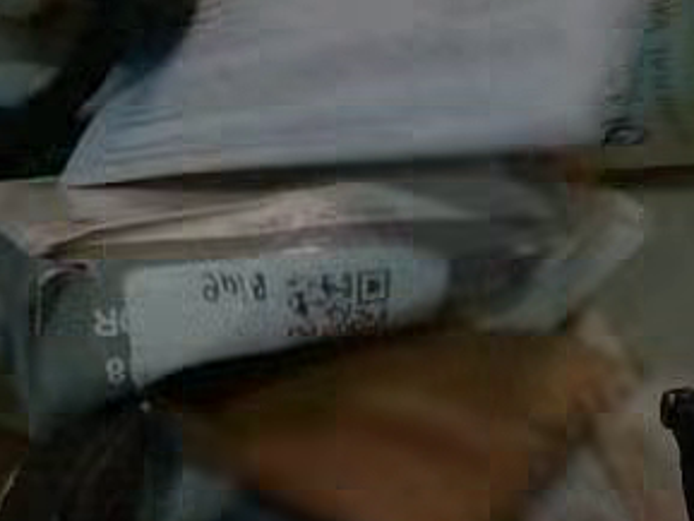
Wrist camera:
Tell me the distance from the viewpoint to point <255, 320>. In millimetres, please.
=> approximately 106 millimetres
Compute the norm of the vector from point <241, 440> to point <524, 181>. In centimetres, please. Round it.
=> approximately 5 centimetres
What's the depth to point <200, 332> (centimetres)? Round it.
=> approximately 10 centimetres
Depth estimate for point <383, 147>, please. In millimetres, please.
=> approximately 119 millimetres
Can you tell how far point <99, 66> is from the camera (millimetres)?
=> approximately 167 millimetres
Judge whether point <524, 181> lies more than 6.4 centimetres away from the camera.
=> yes
